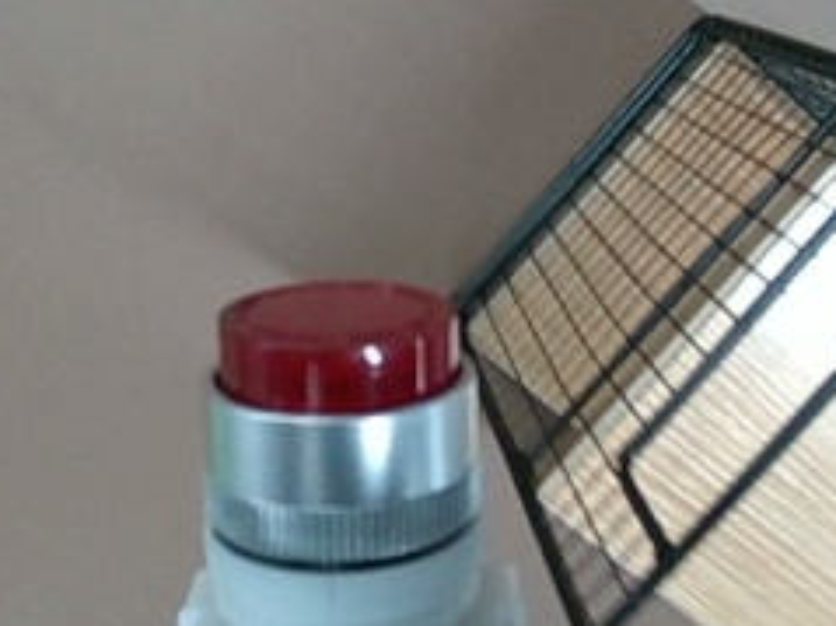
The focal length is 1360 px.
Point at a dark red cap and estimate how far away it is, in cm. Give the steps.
Position in the image: (348, 351)
Opposite edges: (222, 347), (459, 347)
Size in pixels = 459 - 222 = 237 px
Real size ≈ 2.3 cm
Depth = focal length * real size / size in pixels = 1360 * 2.3 / 237 = 13.2 cm
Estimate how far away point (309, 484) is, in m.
0.128
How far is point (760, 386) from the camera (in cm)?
38.5
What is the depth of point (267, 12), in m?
0.508
